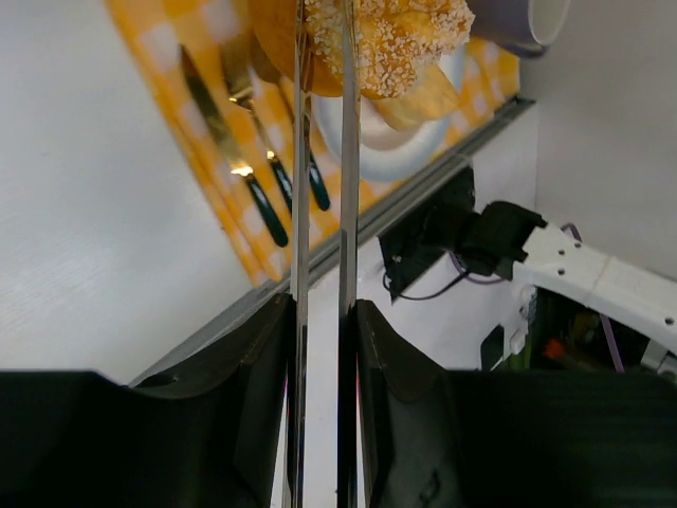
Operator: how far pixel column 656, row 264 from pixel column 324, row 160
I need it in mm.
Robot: About 621 mm
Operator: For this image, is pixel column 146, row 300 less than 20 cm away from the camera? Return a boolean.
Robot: False
